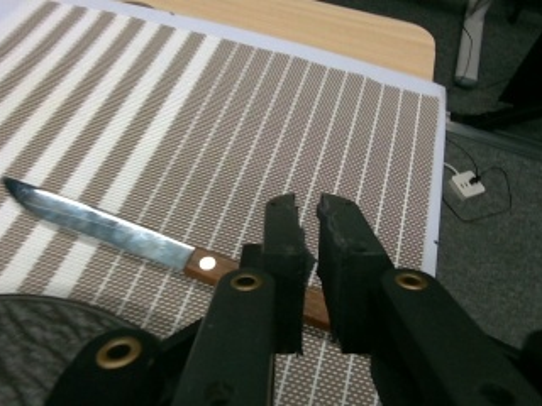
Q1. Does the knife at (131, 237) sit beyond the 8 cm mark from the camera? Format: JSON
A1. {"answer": true}

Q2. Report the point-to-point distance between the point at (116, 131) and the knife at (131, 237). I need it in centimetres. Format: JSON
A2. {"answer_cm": 7.0}

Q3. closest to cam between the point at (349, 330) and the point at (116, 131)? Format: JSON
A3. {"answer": "point at (349, 330)"}

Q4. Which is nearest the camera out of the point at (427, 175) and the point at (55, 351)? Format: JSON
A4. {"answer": "point at (55, 351)"}

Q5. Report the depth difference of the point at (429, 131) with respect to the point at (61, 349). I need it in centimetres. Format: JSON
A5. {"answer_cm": 8.8}

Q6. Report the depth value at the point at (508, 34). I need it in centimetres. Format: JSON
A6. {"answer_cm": 132.8}

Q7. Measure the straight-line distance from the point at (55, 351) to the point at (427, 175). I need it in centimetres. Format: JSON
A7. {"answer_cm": 19.6}

